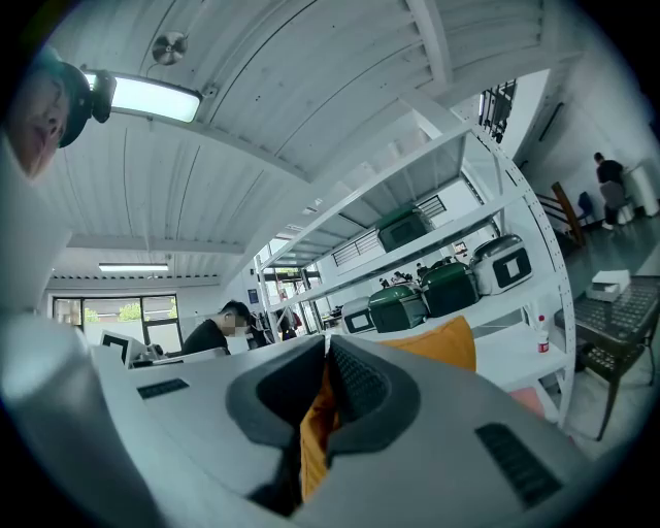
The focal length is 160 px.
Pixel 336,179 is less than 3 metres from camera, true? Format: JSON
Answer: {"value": true}
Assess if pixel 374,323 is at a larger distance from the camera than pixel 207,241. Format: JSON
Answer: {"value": false}
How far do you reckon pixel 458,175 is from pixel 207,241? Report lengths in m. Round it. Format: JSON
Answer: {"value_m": 3.6}
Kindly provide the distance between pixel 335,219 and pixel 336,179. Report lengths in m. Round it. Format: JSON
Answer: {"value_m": 1.0}
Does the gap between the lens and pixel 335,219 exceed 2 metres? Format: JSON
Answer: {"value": false}
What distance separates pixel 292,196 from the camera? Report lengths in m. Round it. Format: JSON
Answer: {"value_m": 2.0}
